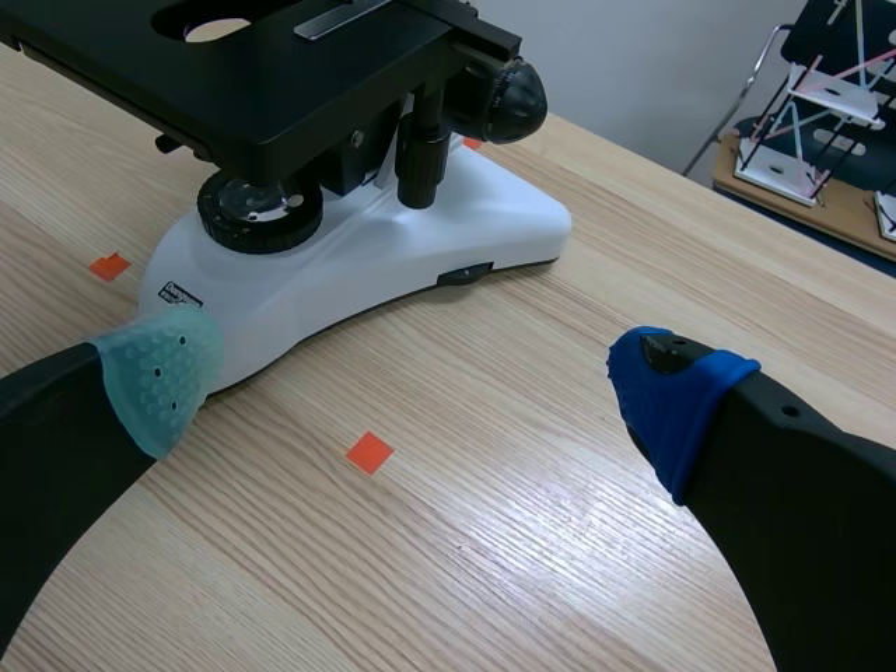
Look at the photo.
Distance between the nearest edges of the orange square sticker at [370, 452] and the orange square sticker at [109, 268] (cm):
19.7 cm
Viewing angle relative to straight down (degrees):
36°
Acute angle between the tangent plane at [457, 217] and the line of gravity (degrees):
71°
